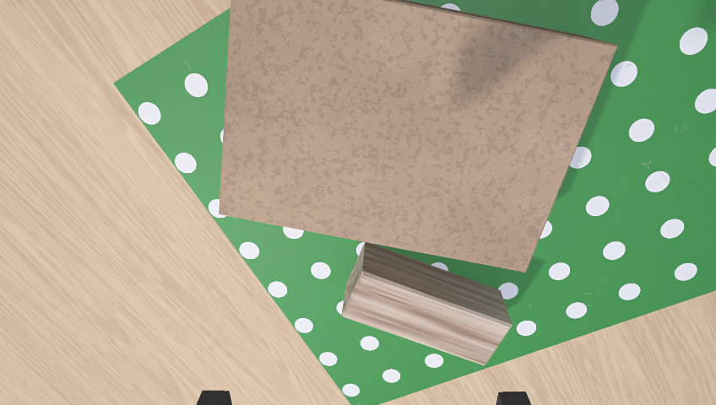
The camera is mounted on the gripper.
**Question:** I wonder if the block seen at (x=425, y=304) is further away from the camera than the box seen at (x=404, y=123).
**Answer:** yes

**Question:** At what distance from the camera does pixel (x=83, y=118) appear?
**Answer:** about 25.5 centimeters

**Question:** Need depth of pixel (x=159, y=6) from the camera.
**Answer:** about 22.8 centimeters

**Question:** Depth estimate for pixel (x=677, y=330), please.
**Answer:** about 29.0 centimeters

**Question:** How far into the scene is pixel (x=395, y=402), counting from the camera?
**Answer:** about 33.2 centimeters

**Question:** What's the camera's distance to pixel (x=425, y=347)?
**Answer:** about 30.7 centimeters

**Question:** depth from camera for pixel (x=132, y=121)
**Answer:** about 25.4 centimeters

